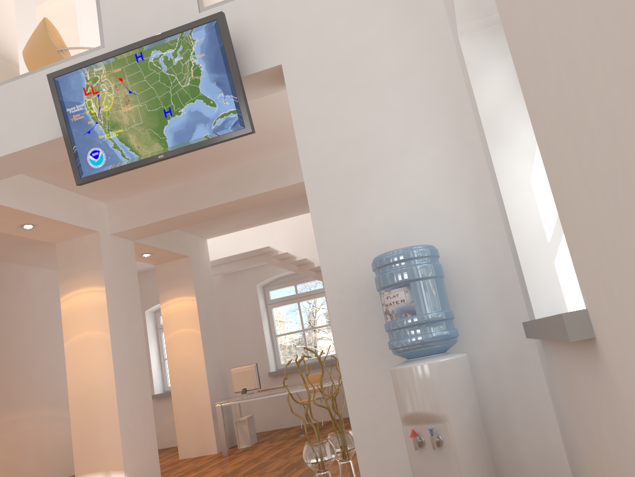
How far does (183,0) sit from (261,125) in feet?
5.47

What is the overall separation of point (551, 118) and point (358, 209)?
2.08 meters

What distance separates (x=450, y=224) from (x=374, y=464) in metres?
1.46

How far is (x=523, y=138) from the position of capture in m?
2.94

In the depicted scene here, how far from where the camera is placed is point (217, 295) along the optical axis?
1057 centimetres

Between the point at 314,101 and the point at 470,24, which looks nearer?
the point at 470,24

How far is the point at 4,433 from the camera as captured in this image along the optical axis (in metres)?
7.79

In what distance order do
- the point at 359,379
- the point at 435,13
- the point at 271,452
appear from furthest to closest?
1. the point at 271,452
2. the point at 435,13
3. the point at 359,379

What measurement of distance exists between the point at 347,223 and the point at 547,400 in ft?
4.94

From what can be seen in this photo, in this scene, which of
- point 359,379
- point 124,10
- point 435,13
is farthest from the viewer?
point 124,10

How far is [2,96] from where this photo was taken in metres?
4.38

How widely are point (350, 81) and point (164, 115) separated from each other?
1.30m

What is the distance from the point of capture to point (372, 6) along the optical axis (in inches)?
143

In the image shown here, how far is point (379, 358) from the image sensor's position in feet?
10.7

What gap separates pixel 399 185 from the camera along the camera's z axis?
3.39m

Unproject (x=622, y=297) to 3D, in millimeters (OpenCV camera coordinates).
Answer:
(641, 124, 1154)

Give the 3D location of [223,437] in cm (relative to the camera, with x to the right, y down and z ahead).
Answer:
(-131, 277, 767)

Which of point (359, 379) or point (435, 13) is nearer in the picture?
point (359, 379)

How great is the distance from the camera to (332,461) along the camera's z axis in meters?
3.26

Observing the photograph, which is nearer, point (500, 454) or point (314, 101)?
point (500, 454)

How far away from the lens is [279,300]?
10564 mm

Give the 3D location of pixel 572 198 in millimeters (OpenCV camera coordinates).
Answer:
(639, -100, 1377)

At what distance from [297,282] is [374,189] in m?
7.23
